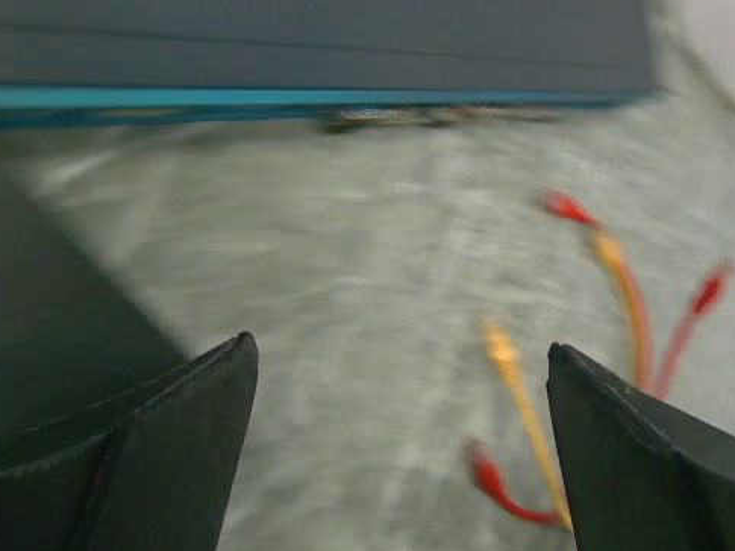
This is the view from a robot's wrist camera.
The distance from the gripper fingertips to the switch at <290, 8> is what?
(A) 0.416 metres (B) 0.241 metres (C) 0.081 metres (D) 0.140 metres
(D)
